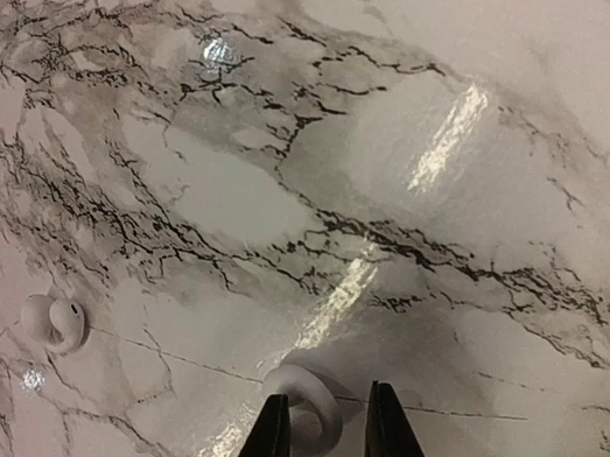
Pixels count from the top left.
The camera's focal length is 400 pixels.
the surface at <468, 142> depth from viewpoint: 3.9 in
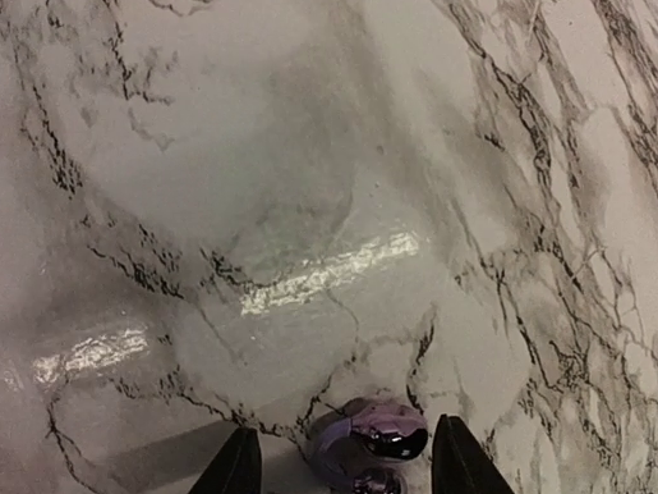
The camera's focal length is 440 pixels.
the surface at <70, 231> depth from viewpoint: 3.6 in
